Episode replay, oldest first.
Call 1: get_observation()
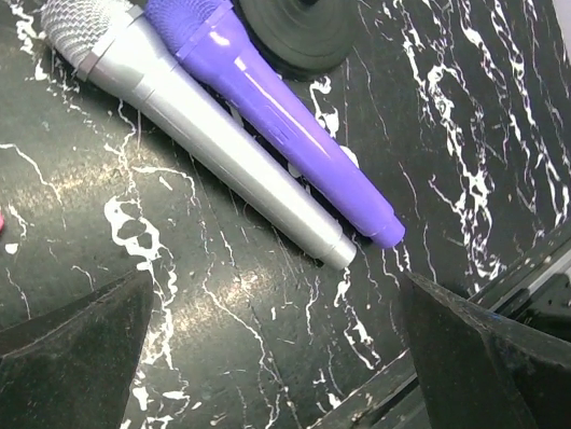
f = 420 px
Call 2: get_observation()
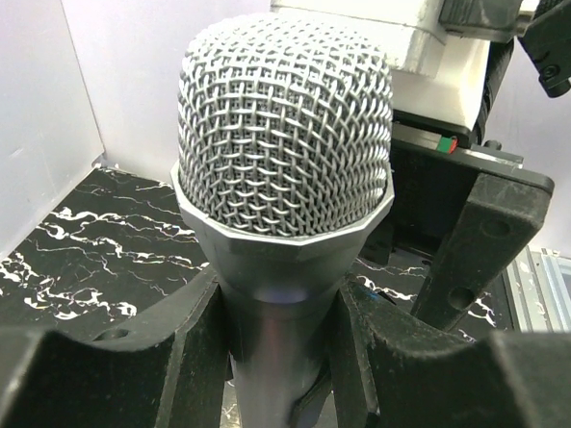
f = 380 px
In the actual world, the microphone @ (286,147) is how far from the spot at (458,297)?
0.106 m.
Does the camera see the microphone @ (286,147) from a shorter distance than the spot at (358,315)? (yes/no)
Yes.
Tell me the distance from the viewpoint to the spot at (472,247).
0.123 m.
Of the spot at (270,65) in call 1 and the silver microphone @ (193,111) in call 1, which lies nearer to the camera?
The silver microphone @ (193,111) in call 1.
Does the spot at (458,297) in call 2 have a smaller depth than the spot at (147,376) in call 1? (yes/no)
Yes.
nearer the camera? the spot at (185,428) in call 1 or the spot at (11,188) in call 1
The spot at (11,188) in call 1.
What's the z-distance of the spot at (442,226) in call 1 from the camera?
0.389 m.
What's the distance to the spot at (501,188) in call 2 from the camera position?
0.114 m.
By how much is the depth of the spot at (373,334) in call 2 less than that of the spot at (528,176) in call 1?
0.395 m.
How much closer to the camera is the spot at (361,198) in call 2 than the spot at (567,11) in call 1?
0.455 m.
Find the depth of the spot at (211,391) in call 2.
0.094 m.
